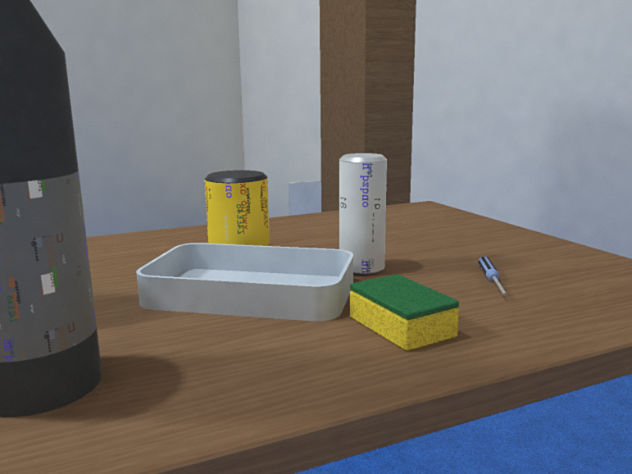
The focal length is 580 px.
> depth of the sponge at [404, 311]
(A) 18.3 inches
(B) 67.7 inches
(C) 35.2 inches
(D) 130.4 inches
A
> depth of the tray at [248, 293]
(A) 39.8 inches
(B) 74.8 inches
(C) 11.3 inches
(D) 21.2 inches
D
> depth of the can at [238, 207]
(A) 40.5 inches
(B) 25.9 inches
B
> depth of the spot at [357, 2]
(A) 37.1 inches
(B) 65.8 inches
B
